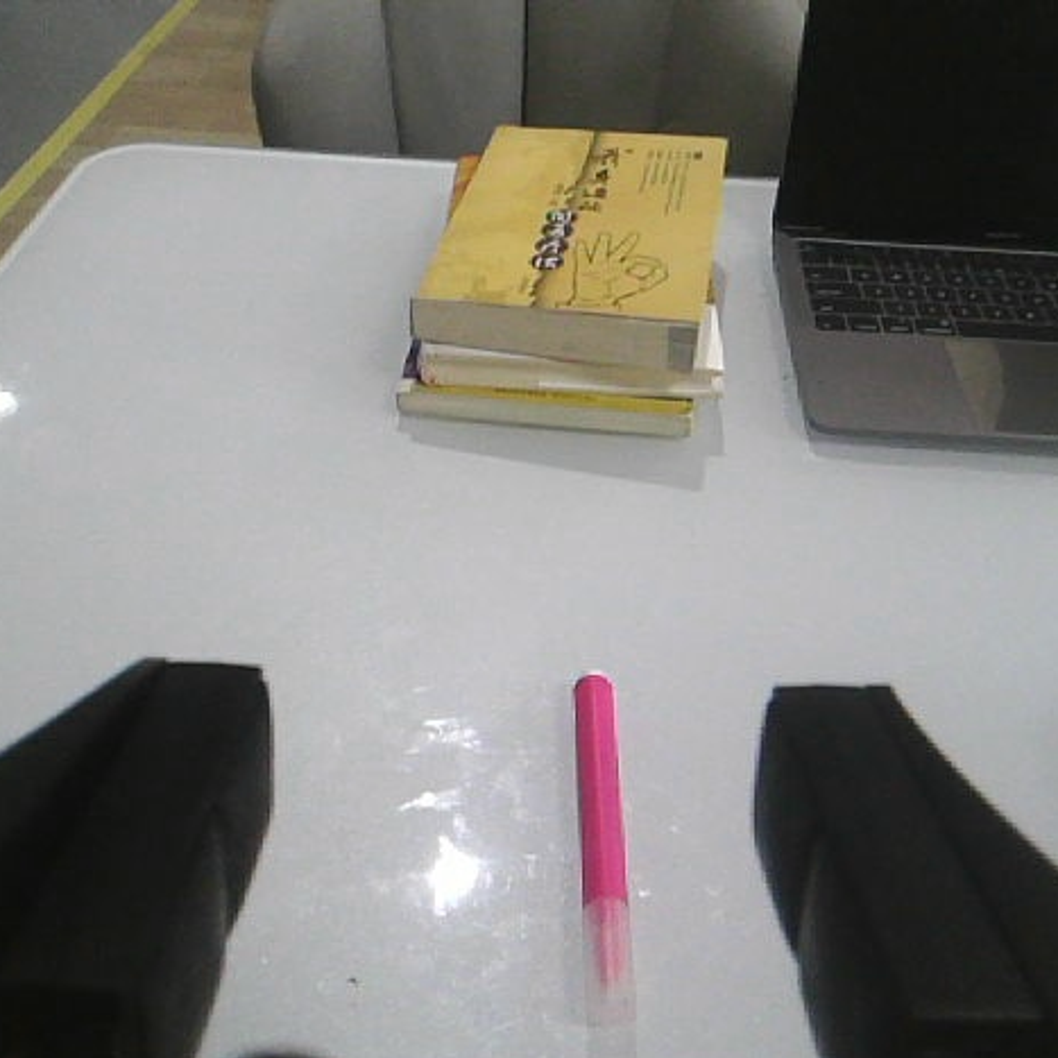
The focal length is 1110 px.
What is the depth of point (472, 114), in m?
1.045
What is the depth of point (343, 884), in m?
0.385
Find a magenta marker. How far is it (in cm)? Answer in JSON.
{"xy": [601, 803], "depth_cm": 39.5}
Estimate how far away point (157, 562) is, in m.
0.498
